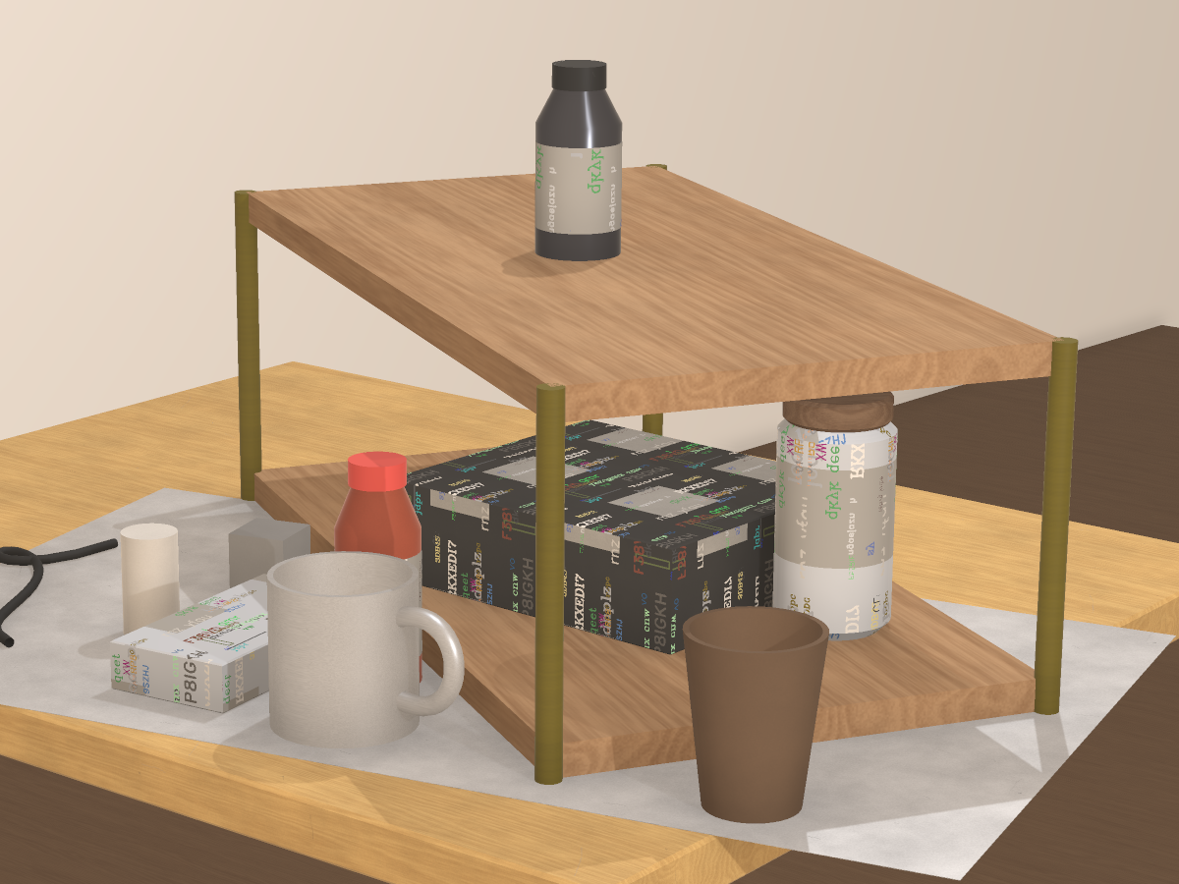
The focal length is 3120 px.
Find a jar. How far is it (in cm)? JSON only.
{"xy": [836, 512], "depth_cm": 161.2}
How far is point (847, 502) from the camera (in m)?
1.611
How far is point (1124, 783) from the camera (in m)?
3.940
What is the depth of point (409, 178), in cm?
471.2
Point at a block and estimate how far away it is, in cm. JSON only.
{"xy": [264, 547], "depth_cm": 174.9}
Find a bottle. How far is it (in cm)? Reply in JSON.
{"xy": [578, 166], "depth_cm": 169.5}
